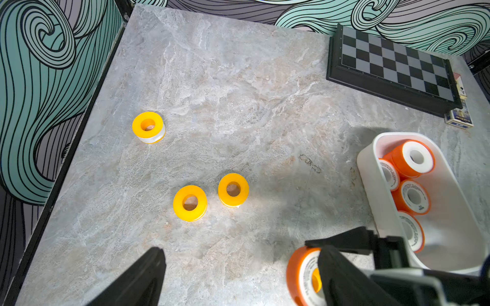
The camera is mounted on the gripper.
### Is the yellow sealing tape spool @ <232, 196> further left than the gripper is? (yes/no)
Yes.

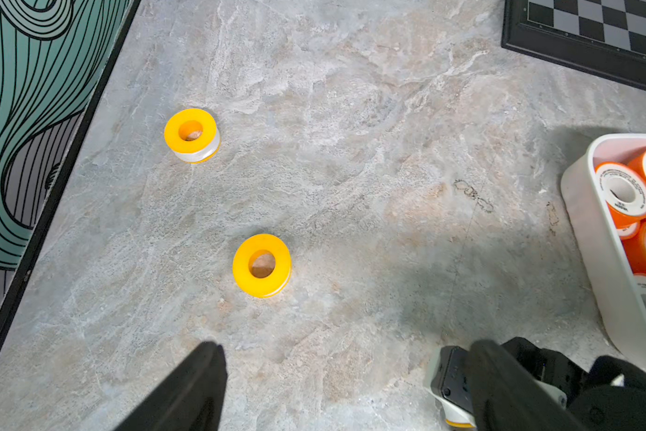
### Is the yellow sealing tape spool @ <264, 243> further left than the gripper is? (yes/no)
Yes.

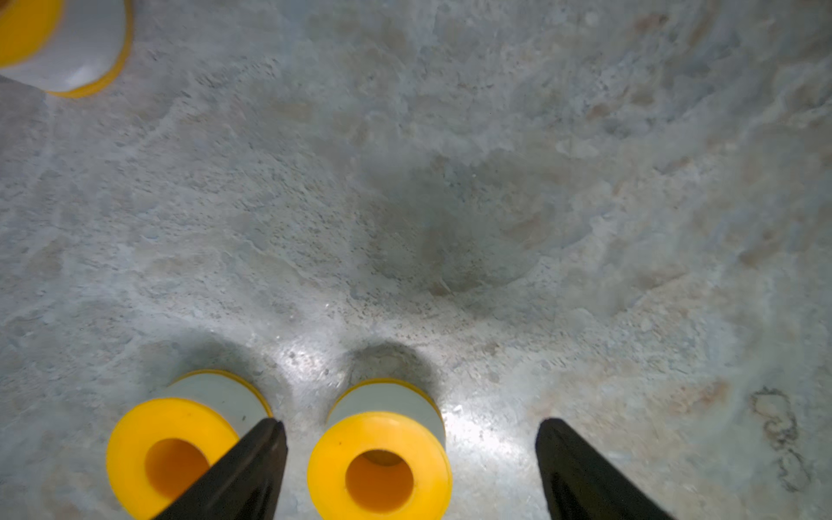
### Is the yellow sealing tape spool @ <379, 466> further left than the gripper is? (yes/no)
Yes.

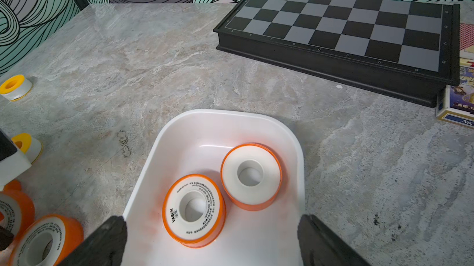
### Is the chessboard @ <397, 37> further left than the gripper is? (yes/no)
No.

